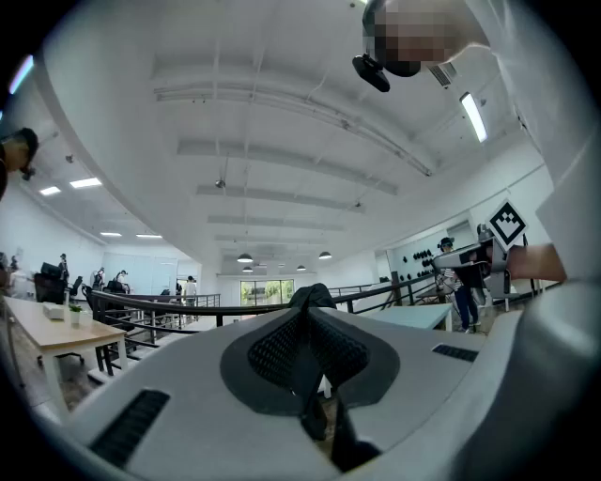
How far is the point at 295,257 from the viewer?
720.1 centimetres

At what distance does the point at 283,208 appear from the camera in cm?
447.2

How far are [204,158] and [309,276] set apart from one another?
20.690ft

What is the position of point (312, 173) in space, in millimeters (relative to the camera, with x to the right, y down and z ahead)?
(249, -1582, 3196)

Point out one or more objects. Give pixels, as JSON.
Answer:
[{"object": "jacket", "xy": [313, 295]}]

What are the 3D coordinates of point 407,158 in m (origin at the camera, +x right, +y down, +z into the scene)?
(2.238, -1.729, 2.360)

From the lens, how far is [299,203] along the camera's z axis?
4.093 meters

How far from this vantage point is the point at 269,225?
16.641 ft

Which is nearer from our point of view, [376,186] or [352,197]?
[376,186]

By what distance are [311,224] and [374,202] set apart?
2464 millimetres

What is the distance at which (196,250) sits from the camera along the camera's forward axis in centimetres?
392.6

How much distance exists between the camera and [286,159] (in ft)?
8.548

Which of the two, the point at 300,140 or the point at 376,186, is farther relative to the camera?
the point at 376,186

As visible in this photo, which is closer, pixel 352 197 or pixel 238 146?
pixel 238 146

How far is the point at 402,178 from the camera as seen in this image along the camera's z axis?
10.576 feet

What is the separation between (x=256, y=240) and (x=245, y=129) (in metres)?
4.497

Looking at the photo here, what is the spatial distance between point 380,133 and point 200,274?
6.610 metres

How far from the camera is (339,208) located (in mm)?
4581
